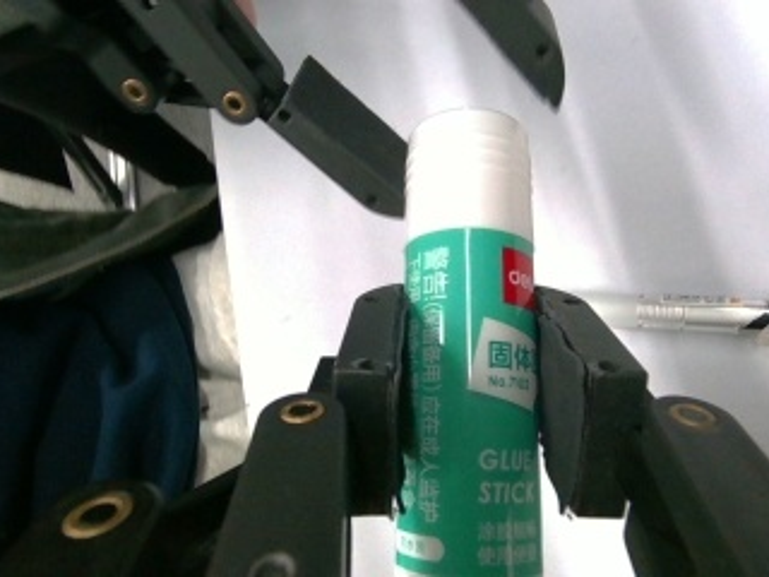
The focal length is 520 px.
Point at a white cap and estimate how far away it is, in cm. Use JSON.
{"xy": [467, 162], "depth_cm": 8.5}
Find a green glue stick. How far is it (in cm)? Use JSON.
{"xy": [467, 532], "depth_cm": 7.4}
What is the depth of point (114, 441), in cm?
34.0
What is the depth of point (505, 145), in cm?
8.6
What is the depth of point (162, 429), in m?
0.357
